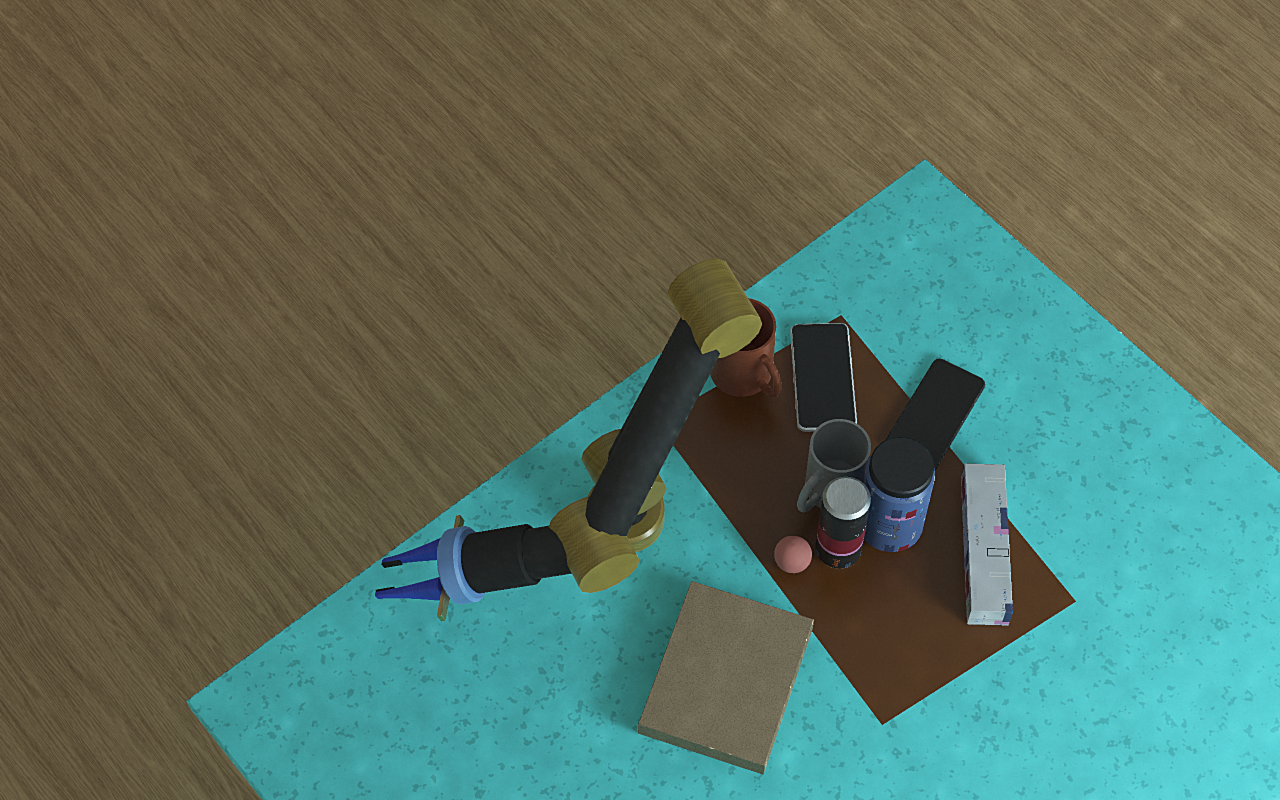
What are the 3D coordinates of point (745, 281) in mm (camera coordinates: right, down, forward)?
(166, -186, 3356)

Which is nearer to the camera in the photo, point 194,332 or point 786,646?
point 786,646

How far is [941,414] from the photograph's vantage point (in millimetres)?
2538

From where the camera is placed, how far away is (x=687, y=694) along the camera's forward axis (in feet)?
7.687

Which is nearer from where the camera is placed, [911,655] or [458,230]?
[911,655]

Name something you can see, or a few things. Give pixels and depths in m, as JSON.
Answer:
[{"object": "phone", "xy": [822, 374], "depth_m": 2.567}, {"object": "mug", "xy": [833, 458], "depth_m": 2.510}]

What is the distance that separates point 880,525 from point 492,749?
1.636ft

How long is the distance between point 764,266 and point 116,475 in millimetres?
1045

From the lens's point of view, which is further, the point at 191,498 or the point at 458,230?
the point at 458,230

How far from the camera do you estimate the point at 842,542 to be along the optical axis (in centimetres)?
238.5

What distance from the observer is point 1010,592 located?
7.847ft

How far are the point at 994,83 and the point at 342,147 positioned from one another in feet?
3.545

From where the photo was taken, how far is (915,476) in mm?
2339

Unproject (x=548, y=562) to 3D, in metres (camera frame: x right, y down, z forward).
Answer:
(-0.095, 0.169, 2.221)

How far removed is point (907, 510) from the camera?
2361 millimetres

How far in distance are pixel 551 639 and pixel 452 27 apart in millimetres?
1519

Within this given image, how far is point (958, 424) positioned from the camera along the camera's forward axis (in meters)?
2.531

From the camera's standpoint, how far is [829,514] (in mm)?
2343
